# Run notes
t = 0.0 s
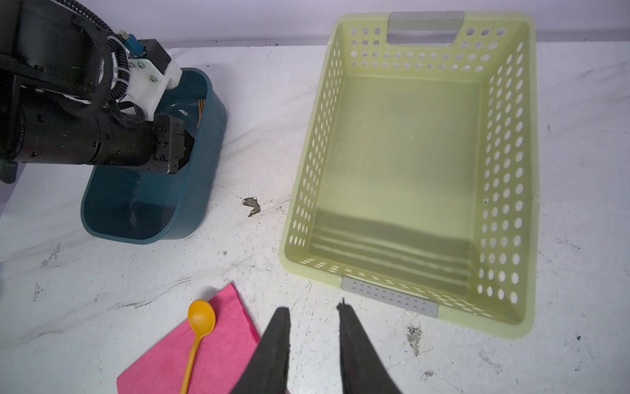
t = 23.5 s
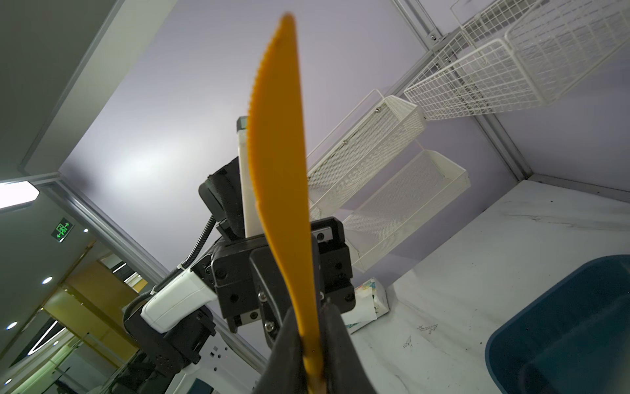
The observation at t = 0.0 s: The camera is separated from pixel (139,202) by 36.4 centimetres.
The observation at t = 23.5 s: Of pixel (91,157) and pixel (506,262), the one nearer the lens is pixel (506,262).
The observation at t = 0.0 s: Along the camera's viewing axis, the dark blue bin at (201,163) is 30.7 centimetres out.
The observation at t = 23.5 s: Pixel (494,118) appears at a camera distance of 57.8 centimetres.
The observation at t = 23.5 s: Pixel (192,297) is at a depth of 33.3 centimetres.
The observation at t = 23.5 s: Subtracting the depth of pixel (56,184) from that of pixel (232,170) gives -44.5 centimetres.
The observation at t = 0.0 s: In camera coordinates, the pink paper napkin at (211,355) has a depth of 28.2 centimetres.
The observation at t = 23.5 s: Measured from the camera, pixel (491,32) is 38.9 centimetres away.
